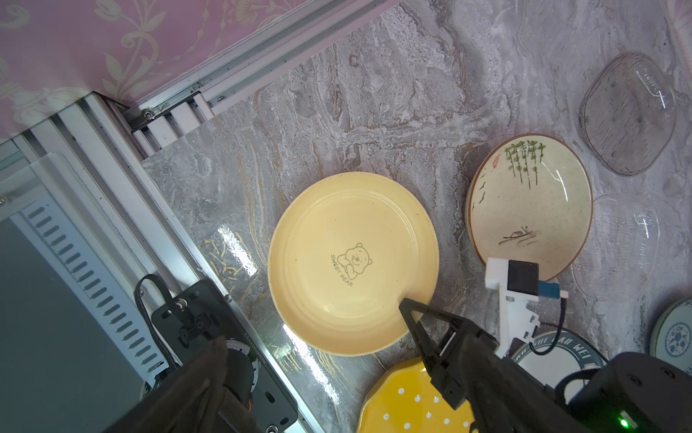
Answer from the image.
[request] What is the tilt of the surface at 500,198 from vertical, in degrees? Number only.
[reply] 89
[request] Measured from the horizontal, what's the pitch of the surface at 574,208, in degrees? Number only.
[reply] 48
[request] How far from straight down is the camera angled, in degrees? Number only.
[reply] 10
